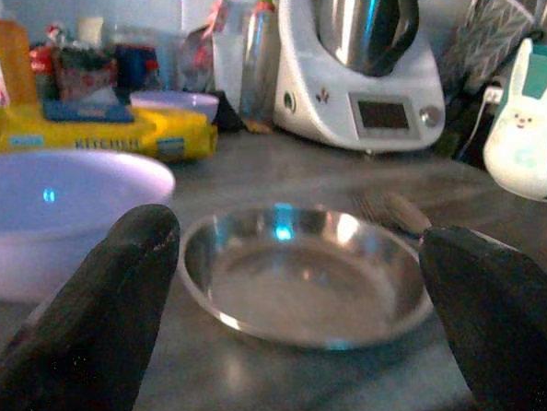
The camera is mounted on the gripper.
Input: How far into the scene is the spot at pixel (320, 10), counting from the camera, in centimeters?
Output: 67 cm
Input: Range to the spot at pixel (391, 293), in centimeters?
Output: 24 cm
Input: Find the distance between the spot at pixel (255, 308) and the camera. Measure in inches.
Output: 9 in
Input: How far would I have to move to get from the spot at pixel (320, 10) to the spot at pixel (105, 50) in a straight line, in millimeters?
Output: 375 mm
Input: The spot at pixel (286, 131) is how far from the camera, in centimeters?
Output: 72 cm
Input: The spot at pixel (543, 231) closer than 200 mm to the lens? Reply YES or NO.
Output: NO
